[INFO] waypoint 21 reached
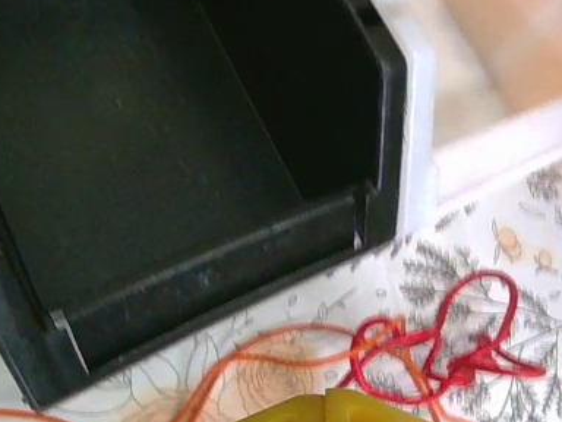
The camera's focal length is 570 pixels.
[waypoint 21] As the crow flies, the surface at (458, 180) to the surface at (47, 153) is 6 inches.
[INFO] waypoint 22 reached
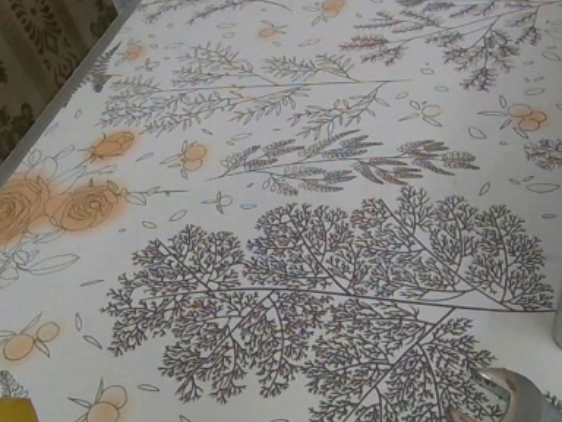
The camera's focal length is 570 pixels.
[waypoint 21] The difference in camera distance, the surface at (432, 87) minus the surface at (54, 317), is 1 inch.
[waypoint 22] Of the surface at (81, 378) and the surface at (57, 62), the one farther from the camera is the surface at (57, 62).
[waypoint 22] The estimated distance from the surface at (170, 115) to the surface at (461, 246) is 6 inches.
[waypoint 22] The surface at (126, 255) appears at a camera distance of 9 inches.
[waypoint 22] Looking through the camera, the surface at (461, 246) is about 8 inches away.
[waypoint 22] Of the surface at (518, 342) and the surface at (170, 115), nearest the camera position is the surface at (518, 342).
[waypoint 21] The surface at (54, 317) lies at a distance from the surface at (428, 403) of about 5 inches.
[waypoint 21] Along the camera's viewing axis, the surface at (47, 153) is 8 inches out.
